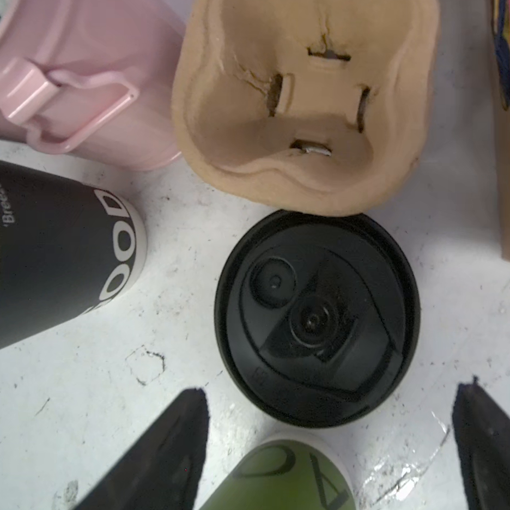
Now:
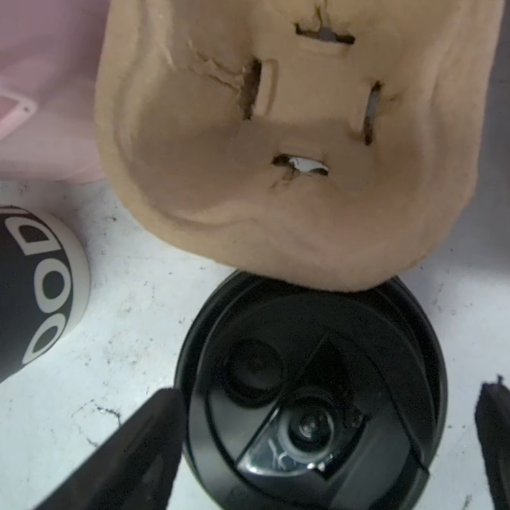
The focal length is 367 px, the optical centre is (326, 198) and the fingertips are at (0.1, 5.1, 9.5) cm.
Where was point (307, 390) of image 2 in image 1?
[311, 293]
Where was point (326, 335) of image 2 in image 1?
[325, 254]
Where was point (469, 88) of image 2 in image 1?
[418, 75]
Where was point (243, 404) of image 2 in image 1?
[266, 305]
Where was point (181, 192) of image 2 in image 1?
[226, 156]
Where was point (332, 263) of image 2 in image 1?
[328, 196]
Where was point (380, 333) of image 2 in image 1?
[363, 251]
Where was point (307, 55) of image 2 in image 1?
[315, 69]
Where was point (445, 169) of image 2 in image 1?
[404, 129]
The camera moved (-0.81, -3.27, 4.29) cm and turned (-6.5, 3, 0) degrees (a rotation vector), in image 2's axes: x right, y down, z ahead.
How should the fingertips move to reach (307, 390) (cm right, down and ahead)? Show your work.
Match in image 1: (311, 293)
Lens distortion: small
Without the rotation = (311, 293) rotated by (6.5, -3, 0) degrees = (292, 250)
Parallax in y = 250 − 390 = -140 px
Pixels from centre = 250 − 198 = 52 px
Depth = (focal length × move down − pixels from centre × move ahead) ÷ parallax = (367 × (-3.27) − 52 × 4.29) ÷ (-140) = (-1200.09 − 223.08) ÷ (-140) = -1423.17 ÷ (-140) = 10.2 cm
Right of the camera ≈ -0.5 cm
Down from the camera ≈ 4.9 cm
From the fingertips = (right, down, depth) − fingertips = (-0.5, 4.9, 10.2) − (0.1, 5.1, 9.5) = (-0.6, -0.2, 0.7) cm
Between the fingers? maybe
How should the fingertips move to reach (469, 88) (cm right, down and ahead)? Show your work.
Match in image 1: (418, 75)
Lens distortion: small
Without the rotation = (418, 75) rotated by (6.5, -3, 0) degrees = (402, 28)
Parallax in x = 402 − 469 = -67 px
Pixels from centre = 402 − 326 = 76 px
Depth = (focal length × move right − pixels from centre × move ahead) ÷ parallax = (367 × (-0.81) − 76 × 4.29) ÷ (-67) = (-297.27 − 326.04) ÷ (-67) = -623.31 ÷ (-67) = 9.3 cm
Right of the camera ≈ 3.6 cm
Down from the camera ≈ -2.6 cm
From the fingertips = (right, down, depth) − fingertips = (3.6, -2.6, 9.3) − (0.1, 5.1, 9.5) = (3.5, -7.7, -0.2) cm
Between the fingers? no
